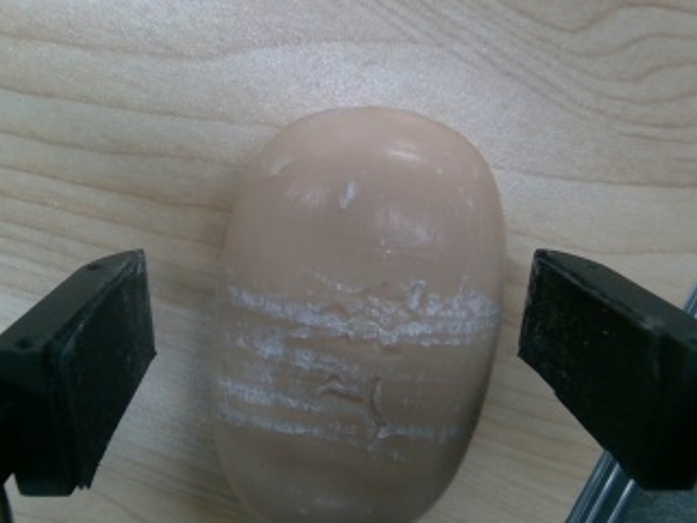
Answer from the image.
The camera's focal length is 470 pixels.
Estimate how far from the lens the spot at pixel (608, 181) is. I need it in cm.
Looks like 11.6 cm.

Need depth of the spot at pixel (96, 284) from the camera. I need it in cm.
The depth is 7.3 cm.

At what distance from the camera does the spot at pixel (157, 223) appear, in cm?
Close to 10.4 cm.

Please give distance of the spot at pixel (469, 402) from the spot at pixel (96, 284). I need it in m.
Just about 0.068 m.

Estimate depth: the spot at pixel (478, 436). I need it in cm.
I'd estimate 12.4 cm.

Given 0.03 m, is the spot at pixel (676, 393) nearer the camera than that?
no

